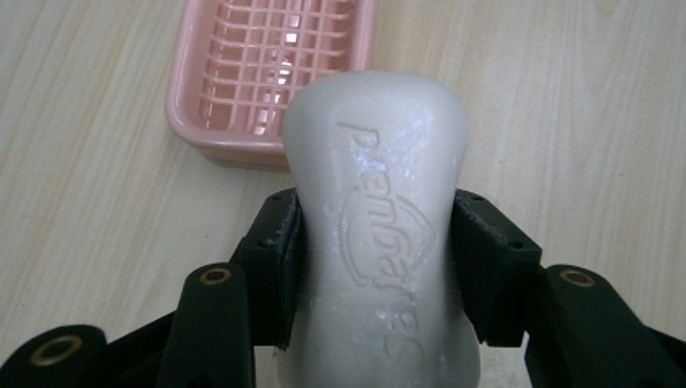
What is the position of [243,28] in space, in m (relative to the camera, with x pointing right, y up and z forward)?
(-0.049, 0.082, 0.173)

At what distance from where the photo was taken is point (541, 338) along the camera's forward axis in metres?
0.06

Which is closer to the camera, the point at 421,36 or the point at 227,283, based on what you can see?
the point at 227,283

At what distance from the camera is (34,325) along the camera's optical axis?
0.17 metres

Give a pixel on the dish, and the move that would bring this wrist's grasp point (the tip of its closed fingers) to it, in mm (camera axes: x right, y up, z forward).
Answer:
(258, 73), offset (-51, 66, 57)

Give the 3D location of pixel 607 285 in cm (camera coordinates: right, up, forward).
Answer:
(4.8, -1.7, 6.4)

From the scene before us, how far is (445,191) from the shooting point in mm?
80

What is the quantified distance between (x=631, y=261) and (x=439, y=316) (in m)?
0.15

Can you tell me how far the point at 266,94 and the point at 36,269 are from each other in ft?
0.48

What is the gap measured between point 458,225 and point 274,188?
111mm

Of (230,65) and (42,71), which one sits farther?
(42,71)

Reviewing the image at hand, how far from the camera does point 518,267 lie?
0.07 meters

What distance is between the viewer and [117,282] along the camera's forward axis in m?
0.17

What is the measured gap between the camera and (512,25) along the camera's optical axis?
18.4 centimetres

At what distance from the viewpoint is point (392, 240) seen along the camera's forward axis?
74 millimetres

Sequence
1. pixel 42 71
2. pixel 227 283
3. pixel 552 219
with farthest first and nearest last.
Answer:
1. pixel 42 71
2. pixel 552 219
3. pixel 227 283

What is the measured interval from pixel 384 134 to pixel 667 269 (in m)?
0.17

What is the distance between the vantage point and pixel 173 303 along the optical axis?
0.17m
